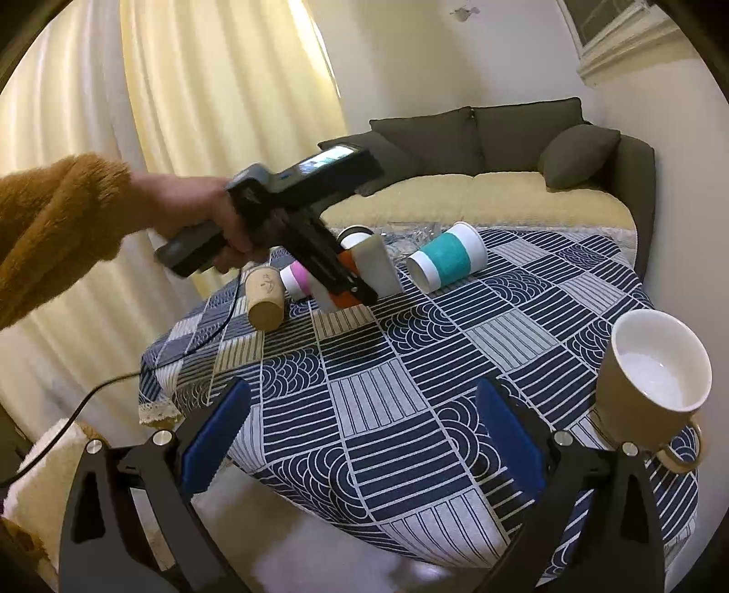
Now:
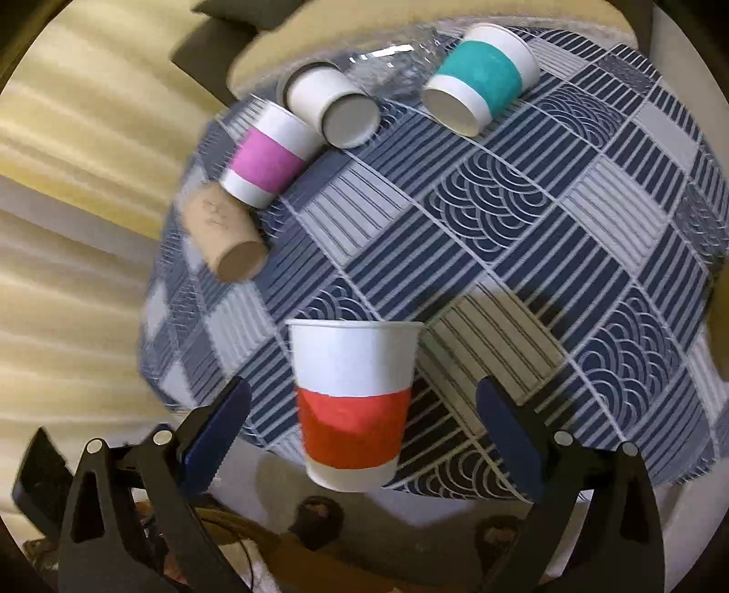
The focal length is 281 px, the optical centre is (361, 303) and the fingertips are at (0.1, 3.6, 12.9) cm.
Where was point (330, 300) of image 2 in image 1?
[303, 353]
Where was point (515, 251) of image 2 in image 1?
[420, 352]
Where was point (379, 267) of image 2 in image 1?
[339, 345]
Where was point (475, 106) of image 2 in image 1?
[429, 272]
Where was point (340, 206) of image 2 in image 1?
[336, 313]
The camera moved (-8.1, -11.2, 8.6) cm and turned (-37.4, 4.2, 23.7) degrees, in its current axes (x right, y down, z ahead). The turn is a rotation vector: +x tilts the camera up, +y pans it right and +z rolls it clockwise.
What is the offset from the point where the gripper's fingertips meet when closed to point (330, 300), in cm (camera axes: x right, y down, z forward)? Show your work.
In image 1: (303, 353)
Lens distortion: small
Without the rotation = (303, 353) rotated by (37.4, -4.2, -23.7) degrees = (262, 191)
Shift in y = 191 − 300 = -109 px
Pixels from centre = 191 − 303 = -112 px
Depth = (focal length × move down − pixels from centre × move ahead) ÷ shift = (281 × (-11.2) − (-112) × 8.6) ÷ (-109) = (-3147.2 − (-963.2)) ÷ (-109) = -2184 ÷ (-109) = 20.0 cm
Right of the camera = (x − centre x) × depth ÷ focal length = (330 − 361) × 20.0 ÷ 281 = -2.2 cm
Down from the camera = (y − centre y) × depth ÷ focal length = (300 − 303) × 20.0 ÷ 281 = -0.2 cm
Offset = (right, down, depth) − fingertips = (-2.2, -0.2, 20.0) − (0.1, 3.6, 12.9) = (-2.3, -3.8, 7.1) cm
Would closing now pinch that exact spot? no
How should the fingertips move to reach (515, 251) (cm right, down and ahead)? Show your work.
In image 1: (420, 352)
Lens distortion: too large to triangulate
Depth by eye ≈ 15.6 cm
Right of the camera ≈ 9.8 cm
Down from the camera ≈ -3.3 cm
Offset = (right, down, depth) − fingertips = (9.8, -3.3, 15.6) − (0.1, 3.6, 12.9) = (9.7, -6.9, 2.7) cm
Would closing now pinch that exact spot? no
